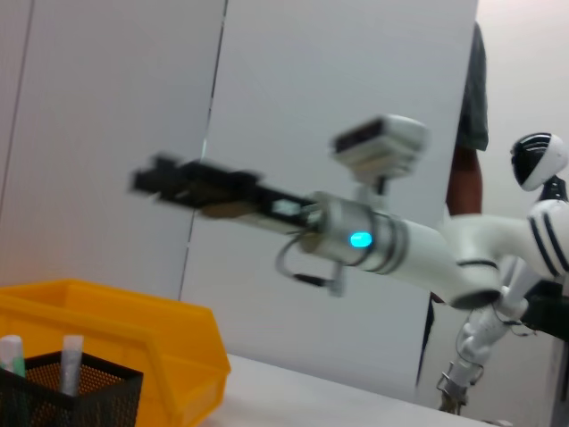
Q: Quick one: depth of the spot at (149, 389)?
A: 47.6 centimeters
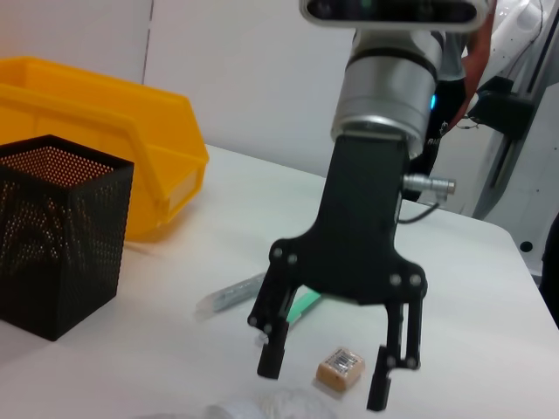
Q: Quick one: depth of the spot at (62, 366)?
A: 33.0 centimeters
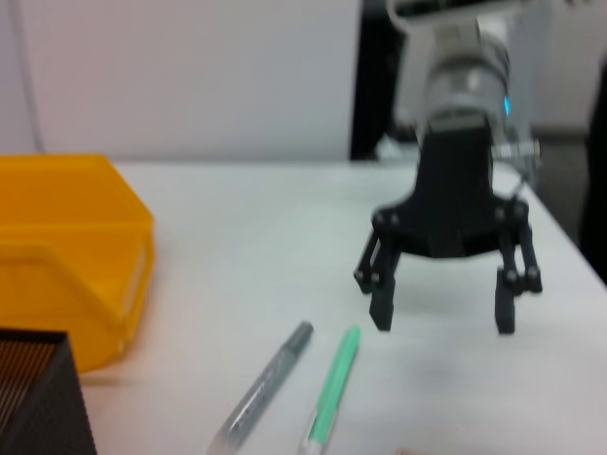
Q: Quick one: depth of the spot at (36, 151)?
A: 76.0 centimeters
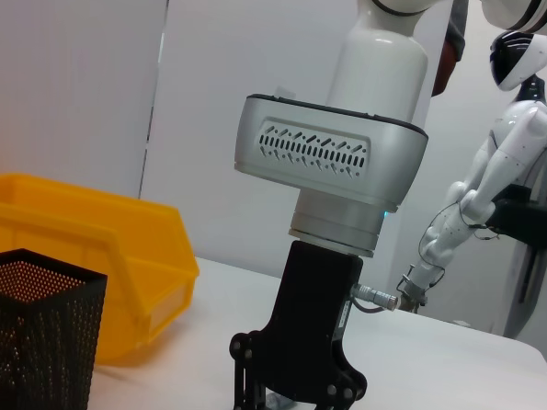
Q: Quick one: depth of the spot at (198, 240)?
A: 86.9 centimeters
